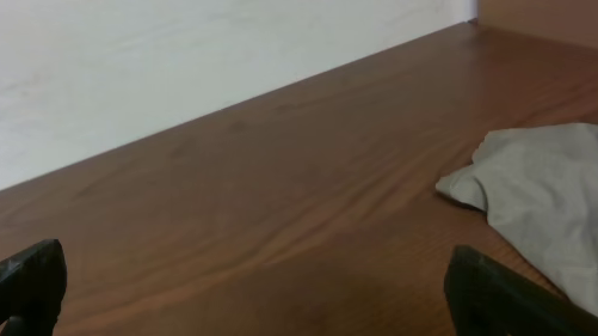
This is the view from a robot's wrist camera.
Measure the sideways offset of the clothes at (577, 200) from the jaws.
Right by 22.5 cm.
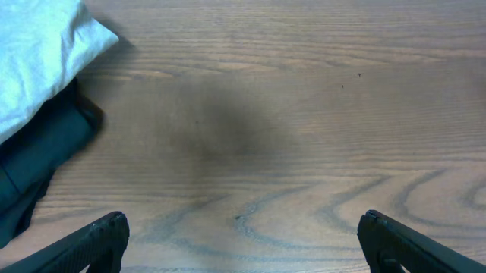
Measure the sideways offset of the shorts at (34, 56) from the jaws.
Left by 19.5 cm.
